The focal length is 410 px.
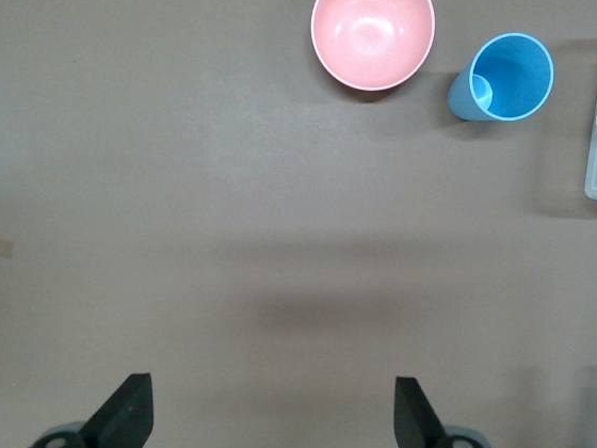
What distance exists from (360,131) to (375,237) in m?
0.135

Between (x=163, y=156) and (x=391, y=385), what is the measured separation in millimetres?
431

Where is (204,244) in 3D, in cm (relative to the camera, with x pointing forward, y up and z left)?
(54.0, -2.7, 12.3)

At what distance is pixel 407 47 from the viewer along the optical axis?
476 mm

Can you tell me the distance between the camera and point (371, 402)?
1.846ft

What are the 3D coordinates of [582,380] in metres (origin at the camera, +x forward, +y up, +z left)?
(0.551, -0.215, -0.391)

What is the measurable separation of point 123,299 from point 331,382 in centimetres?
30.3

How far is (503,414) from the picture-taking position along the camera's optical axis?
0.560m

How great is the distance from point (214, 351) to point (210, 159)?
0.257 m

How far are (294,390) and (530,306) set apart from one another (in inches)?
13.31

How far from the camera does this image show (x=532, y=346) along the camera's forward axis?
1.795 ft

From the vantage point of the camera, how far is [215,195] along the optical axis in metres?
0.532

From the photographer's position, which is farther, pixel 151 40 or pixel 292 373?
pixel 292 373

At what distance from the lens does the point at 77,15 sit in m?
0.509

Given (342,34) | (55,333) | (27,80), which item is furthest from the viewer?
(55,333)

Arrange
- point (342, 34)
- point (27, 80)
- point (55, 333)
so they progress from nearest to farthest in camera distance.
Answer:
point (342, 34) → point (27, 80) → point (55, 333)

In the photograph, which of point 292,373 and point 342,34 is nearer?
point 342,34

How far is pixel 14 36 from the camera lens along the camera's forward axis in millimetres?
514

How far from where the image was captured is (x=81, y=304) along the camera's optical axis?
0.554 metres

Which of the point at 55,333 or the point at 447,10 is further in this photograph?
the point at 55,333

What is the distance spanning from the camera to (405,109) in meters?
0.514

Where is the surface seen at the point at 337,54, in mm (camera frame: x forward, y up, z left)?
(487, 198, -46)

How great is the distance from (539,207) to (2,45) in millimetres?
704
